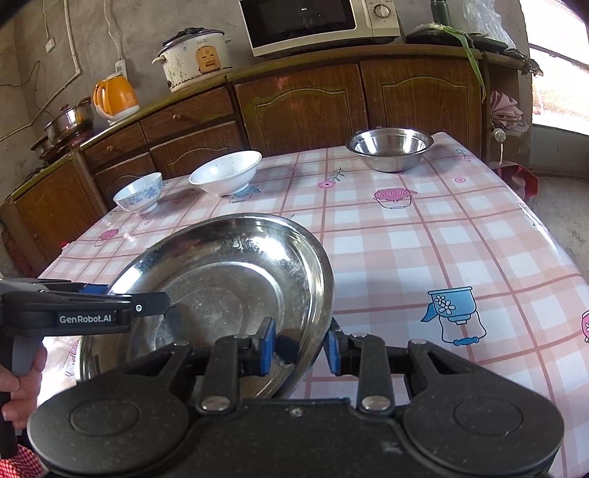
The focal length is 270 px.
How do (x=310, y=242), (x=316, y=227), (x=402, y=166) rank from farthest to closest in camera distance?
(x=402, y=166) → (x=316, y=227) → (x=310, y=242)

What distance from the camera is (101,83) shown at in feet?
2.508

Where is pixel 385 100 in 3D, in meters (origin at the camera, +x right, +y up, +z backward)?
(0.256, 0.444, -0.651)

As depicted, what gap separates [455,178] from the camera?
15.22 inches

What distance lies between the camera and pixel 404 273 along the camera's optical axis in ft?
0.866

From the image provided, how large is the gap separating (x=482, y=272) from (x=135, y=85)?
1.686 meters

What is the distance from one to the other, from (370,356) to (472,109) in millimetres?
861

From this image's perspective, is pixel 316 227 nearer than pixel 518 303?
No

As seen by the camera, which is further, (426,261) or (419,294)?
(426,261)

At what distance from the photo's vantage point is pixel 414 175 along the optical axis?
428 mm

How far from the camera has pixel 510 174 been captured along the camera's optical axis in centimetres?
81.5

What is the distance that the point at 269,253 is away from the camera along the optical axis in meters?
0.202

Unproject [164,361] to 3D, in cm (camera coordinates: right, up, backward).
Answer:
(-4.2, -3.4, -7.7)

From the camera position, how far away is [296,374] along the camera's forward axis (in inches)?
4.30

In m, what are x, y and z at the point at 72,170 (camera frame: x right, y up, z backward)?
(-0.992, 0.389, -0.870)

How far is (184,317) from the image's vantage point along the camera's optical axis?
0.621 ft

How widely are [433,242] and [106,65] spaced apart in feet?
5.978

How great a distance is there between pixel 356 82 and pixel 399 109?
5.69 inches

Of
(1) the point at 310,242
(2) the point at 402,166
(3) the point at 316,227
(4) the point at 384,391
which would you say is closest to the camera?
(4) the point at 384,391

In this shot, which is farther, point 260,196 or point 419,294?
point 260,196

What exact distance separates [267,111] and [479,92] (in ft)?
2.130

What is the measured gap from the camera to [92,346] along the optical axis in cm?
14.7

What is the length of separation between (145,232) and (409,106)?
2.449ft
